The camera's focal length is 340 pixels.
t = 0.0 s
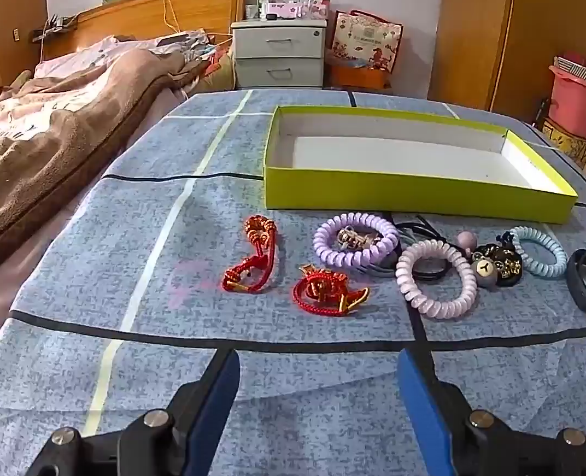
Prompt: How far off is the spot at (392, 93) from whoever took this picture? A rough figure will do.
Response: Maybe 161 cm.

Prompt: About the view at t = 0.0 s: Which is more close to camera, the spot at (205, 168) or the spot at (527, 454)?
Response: The spot at (527, 454).

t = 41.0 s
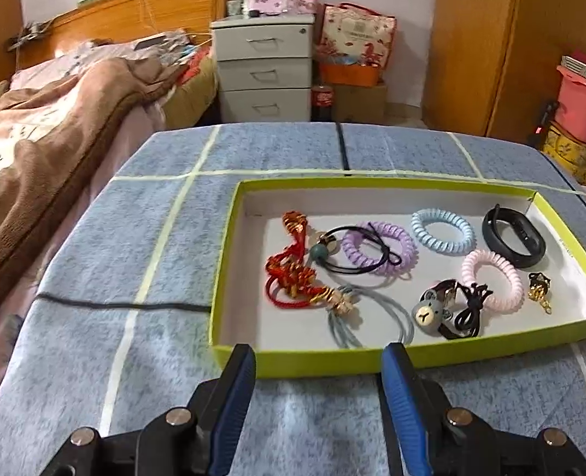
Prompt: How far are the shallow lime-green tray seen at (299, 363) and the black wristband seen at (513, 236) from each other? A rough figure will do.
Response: Somewhere around 23 cm.

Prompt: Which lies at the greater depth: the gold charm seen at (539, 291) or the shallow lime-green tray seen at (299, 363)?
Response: The more distant is the gold charm.

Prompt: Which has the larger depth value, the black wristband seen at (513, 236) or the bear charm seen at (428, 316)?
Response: The black wristband is the more distant one.

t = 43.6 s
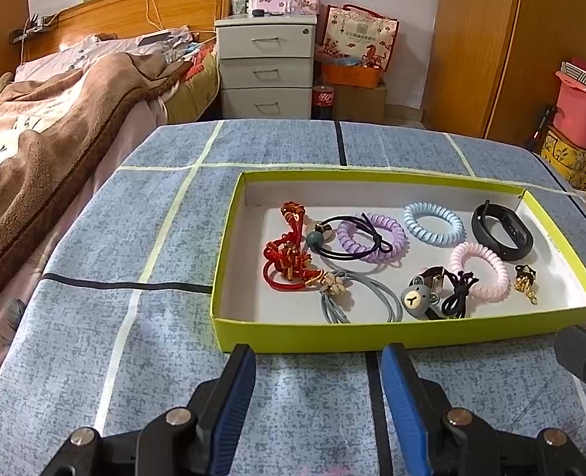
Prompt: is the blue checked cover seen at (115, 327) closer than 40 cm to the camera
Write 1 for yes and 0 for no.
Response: 1

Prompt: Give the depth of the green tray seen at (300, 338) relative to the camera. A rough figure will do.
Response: Somewhere near 17 cm.

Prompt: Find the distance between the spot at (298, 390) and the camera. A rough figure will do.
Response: The depth is 17 cm.

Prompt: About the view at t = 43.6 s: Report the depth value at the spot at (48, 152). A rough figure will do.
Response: I'd say 52 cm.

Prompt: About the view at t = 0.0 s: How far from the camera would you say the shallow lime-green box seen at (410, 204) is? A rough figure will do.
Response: Close to 24 cm.

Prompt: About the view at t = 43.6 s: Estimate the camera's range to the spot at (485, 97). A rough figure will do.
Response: Approximately 94 cm.

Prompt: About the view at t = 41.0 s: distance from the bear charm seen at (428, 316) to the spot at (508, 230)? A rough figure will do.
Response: Around 15 cm, point to point.

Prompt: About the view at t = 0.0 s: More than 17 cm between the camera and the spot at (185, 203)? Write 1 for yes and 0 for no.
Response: 1

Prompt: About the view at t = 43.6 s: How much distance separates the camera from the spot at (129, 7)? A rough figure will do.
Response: Somewhere near 133 cm.

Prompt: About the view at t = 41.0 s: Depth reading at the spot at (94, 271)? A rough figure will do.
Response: I'd estimate 23 cm.

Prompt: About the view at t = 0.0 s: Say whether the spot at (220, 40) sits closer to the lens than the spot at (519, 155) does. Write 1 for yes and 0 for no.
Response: 0

